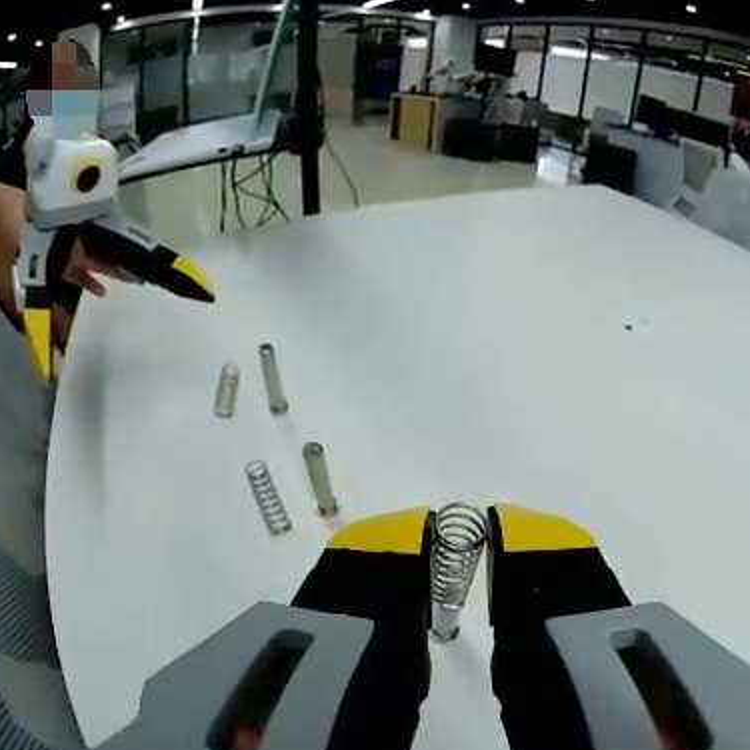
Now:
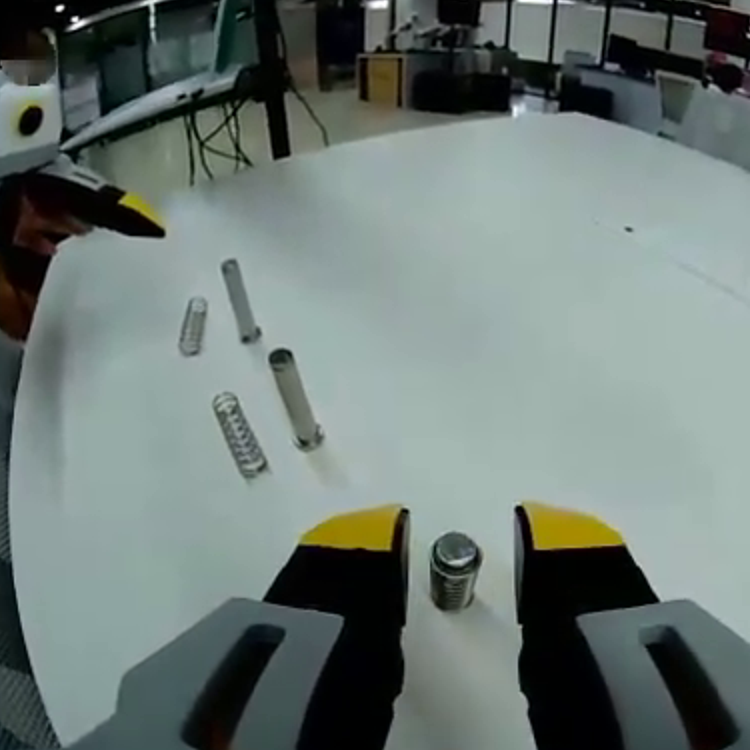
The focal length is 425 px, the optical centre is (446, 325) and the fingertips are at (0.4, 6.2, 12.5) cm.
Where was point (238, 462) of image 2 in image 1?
[267, 521]
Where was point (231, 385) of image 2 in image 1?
[261, 452]
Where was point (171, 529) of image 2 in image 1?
[204, 568]
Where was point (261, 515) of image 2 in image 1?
[281, 566]
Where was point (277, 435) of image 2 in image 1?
[300, 501]
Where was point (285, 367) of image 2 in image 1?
[315, 457]
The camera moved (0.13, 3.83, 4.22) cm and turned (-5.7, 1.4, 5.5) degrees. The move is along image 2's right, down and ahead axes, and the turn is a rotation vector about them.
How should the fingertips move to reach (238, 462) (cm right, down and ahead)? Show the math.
Same point in image 1: (267, 521)
Lens distortion: large, but it mostly cancels out here
Without the rotation = (267, 521) rotated by (5.7, -1.4, -5.5) degrees = (279, 489)
Disparity in x = 279 - 238 = 41 px
Pixels from centre = 279 - 446 = -167 px
Depth = (focal length * move right - pixels from centre * move ahead) / disparity = (425 * 0.13 - (-167) * 4.22) / 41 = (55.25 - (-704.74)) / 41 = 759.99 / 41 = 18.5 cm
Right of the camera ≈ -10.3 cm
Down from the camera ≈ 6.8 cm
From the fingertips = (right, down, depth) - fingertips = (-10.3, 6.8, 18.5) - (0.4, 6.2, 12.5) = (-10.7, 0.6, 6.0) cm
Would the fingertips close on that exact spot? no
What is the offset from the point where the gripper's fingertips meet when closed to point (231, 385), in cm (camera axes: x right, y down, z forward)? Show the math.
Same point in image 1: (261, 452)
Lens distortion: too large to triangulate
Depth ≈ 23.6 cm
Right of the camera ≈ -13.2 cm
Down from the camera ≈ 3.7 cm
From the fingertips = (right, down, depth) - fingertips = (-13.2, 3.7, 23.6) - (0.4, 6.2, 12.5) = (-13.6, -2.5, 11.1) cm
Would the fingertips close on that exact spot? no
